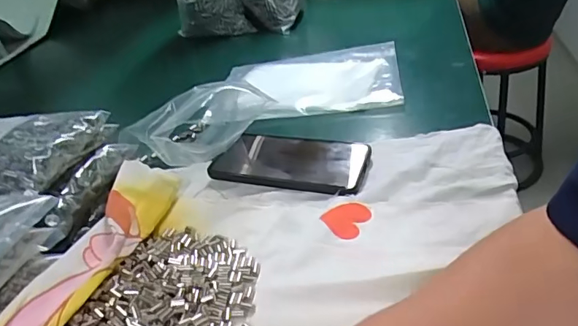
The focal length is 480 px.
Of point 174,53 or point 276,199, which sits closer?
point 276,199

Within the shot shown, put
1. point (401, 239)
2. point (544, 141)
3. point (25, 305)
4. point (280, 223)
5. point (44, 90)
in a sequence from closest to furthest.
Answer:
point (25, 305) → point (401, 239) → point (280, 223) → point (44, 90) → point (544, 141)

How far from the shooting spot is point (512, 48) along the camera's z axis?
1373 millimetres

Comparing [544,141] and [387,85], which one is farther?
[544,141]

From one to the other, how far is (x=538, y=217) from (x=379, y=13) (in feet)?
2.48

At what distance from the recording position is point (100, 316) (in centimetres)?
35.2

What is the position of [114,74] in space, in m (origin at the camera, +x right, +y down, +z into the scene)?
(-0.426, -0.217, 1.172)

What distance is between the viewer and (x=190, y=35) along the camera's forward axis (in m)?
0.97

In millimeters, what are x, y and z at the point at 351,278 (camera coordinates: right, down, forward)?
(47, 88, 363)

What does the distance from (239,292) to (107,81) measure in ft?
3.16

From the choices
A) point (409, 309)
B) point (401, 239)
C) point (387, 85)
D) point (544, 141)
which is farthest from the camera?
point (544, 141)

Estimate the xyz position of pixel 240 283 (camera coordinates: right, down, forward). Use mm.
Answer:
(-39, 96, 382)

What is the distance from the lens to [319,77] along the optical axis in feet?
2.29

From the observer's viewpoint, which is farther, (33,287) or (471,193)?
(471,193)

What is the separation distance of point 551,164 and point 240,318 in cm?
153.1

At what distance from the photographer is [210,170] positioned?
20.06 inches

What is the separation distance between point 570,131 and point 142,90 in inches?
52.73

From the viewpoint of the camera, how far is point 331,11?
3.301 ft

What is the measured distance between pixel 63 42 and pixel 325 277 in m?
1.04

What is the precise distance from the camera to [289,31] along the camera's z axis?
89.7cm

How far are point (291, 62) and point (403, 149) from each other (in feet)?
0.96

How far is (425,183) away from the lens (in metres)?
0.45

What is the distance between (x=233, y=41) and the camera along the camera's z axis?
0.92 metres
